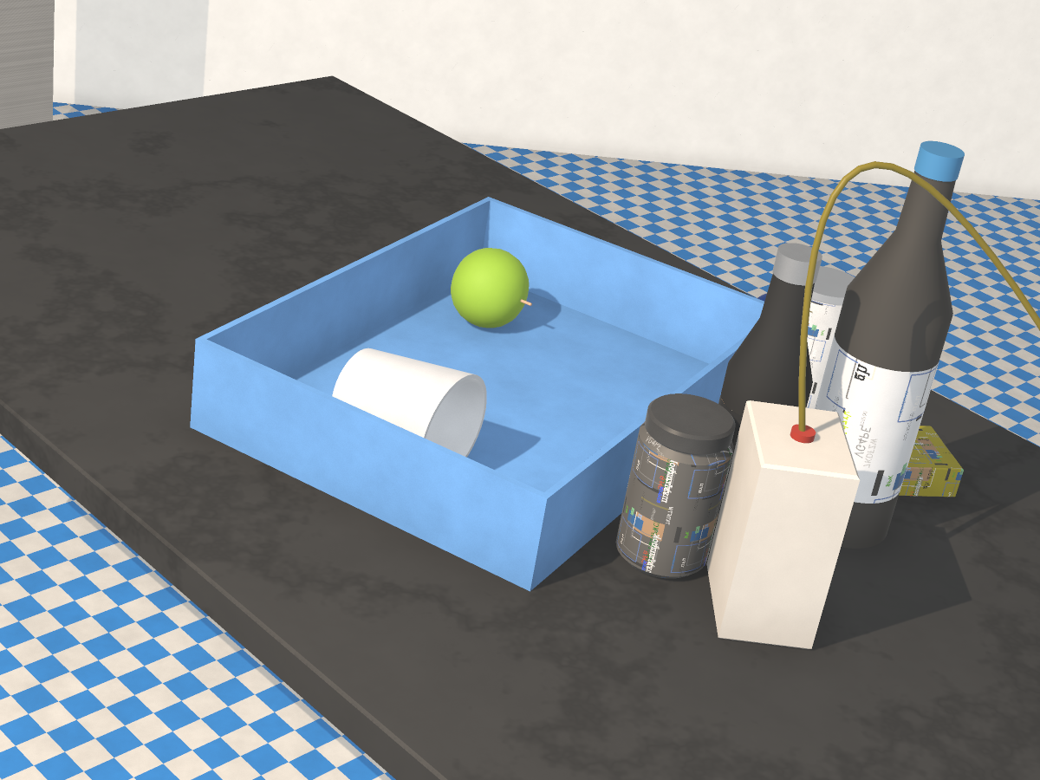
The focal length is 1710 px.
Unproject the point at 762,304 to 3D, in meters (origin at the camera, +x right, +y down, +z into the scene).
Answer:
(0.204, -0.072, 1.439)

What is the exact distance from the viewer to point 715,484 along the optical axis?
3.802 ft

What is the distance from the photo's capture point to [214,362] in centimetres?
123.9

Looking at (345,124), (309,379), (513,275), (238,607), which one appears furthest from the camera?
(345,124)

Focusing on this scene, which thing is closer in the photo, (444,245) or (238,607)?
(238,607)

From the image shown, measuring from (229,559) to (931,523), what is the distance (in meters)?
0.538

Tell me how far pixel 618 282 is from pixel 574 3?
2.544 metres

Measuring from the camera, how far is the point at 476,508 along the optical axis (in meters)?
1.156

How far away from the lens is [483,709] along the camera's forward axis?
3.421ft

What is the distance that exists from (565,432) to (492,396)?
0.239ft

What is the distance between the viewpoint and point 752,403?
1144mm

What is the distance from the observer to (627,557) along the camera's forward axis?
119.5cm

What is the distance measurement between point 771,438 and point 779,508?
1.83 inches

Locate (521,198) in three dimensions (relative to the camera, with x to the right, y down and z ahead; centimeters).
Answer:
(0.1, -19.6, 175.7)

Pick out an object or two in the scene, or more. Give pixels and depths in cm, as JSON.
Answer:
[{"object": "jar", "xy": [676, 485], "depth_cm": 115.1}]

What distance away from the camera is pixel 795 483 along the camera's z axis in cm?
108.1

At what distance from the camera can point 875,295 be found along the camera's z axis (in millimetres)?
1181
